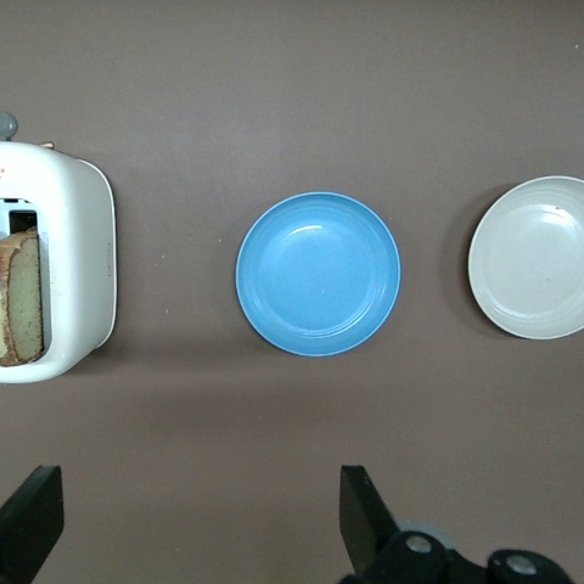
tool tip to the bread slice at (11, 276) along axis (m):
0.206
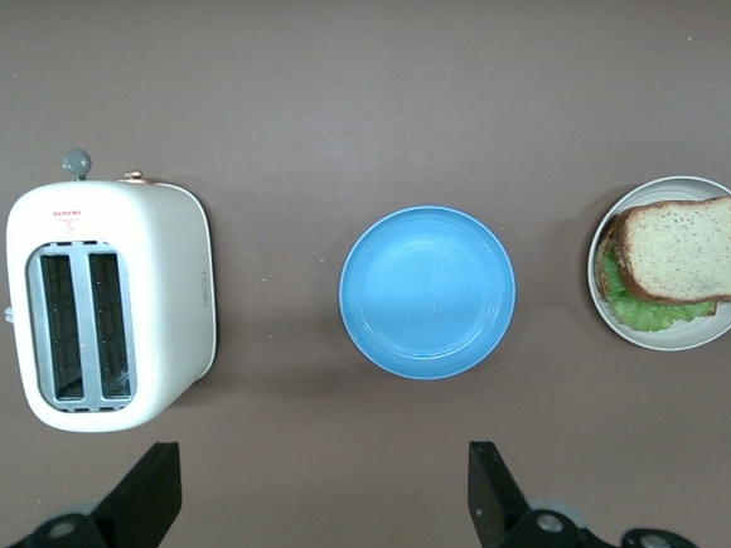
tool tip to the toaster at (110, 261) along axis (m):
0.287
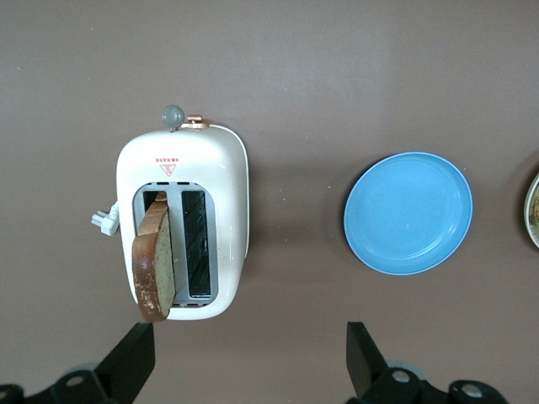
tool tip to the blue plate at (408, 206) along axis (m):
0.356
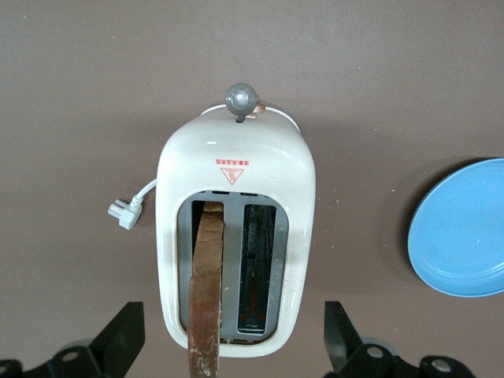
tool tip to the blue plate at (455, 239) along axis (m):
0.250
